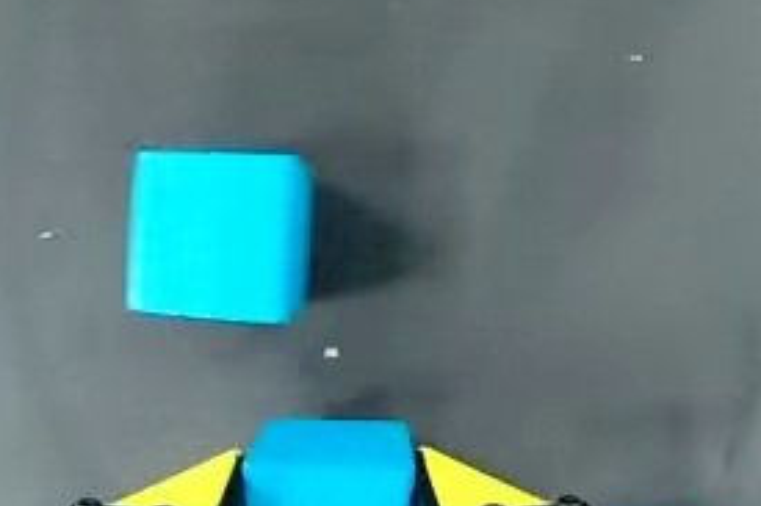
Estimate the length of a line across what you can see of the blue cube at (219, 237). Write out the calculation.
Physical size ≈ 2.9 cm
Edge pixels: (217, 318), (223, 152)
Size in pixels = sqrt((223 - 217)^2 + (318 - 152)^2) = 166 px
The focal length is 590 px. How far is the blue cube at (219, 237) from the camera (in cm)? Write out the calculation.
Depth = focal length * physical size / size in pixels = 590 * 2.9 / 166 = 10.3 cm
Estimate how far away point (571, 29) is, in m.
0.126
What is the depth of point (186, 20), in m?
0.131
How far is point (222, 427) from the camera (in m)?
0.132
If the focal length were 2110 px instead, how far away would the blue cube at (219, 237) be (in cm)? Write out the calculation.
Depth = focal length * physical size / size in pixels = 2110 * 2.9 / 166 = 36.9 cm
